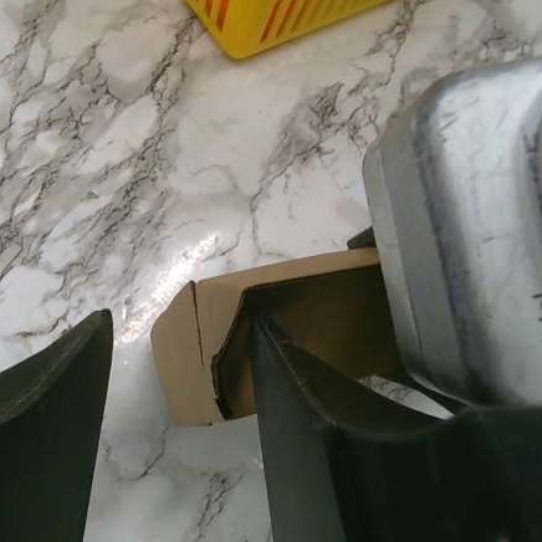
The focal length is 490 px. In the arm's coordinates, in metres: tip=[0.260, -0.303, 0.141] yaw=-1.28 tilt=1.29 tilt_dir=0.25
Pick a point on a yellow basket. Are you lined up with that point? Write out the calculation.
Yellow basket: pixel (256, 4)
Where the gripper would land if lowered vertically: (154, 382)
Error right in the picture ≈ 0.050 m
Error up in the picture ≈ 0.218 m
Picture right, in the arm's axes = (cos(yaw), sin(yaw)) = (cos(-1.28), sin(-1.28)) = (0.287, -0.958)
Picture up, in the arm's axes = (-sin(yaw), cos(yaw)) = (0.958, 0.287)
Move = error right × picture right + error up × picture up = 0.050 × (0.287, -0.958) + 0.218 × (0.958, 0.287) = (0.223, 0.015) m
Goal = tip + move = (0.260, -0.303) + (0.223, 0.015) = (0.483, -0.288) m
Length of the move = √(0.223² + 0.015²) = 0.224 m
Lined up (within 0.02 m)? 0.224 ≥ 0.02, so no
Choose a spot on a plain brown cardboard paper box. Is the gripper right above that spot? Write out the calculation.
Plain brown cardboard paper box: pixel (326, 298)
Where the gripper would land if lowered vertically: (154, 382)
Error right in the picture ≈ 0.058 m
Error up in the picture ≈ 0.018 m
Picture right, in the arm's axes = (cos(yaw), sin(yaw)) = (cos(-1.28), sin(-1.28)) = (0.287, -0.958)
Picture up, in the arm's axes = (-sin(yaw), cos(yaw)) = (0.958, 0.287)
Move = error right × picture right + error up × picture up = 0.058 × (0.287, -0.958) + 0.018 × (0.958, 0.287) = (0.034, -0.050) m
Goal = tip + move = (0.260, -0.303) + (0.034, -0.050) = (0.294, -0.353) m
Length of the move = √(0.034² + (-0.050)²) = 0.060 m
Lined up (within 0.02 m)? 0.060 ≥ 0.02, so no
